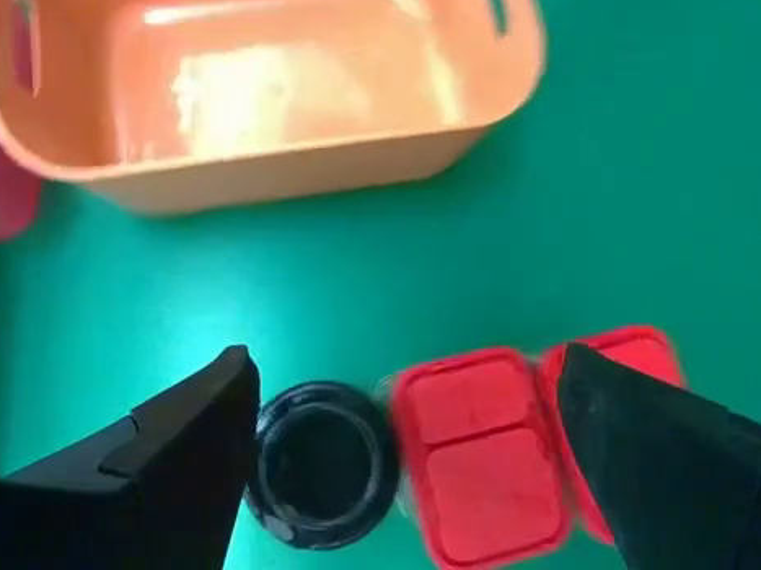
How far are the fingers' ends from the jar at <320, 464>? Answer: It's 5.0cm.
does the gripper need to shift right to line up with the blocks at <478, 455>
Answer yes or no. Answer: yes
How far does the arm still need to advance before the fingertips are even with the blocks at <478, 455>? Answer: That'd be 4.5cm.
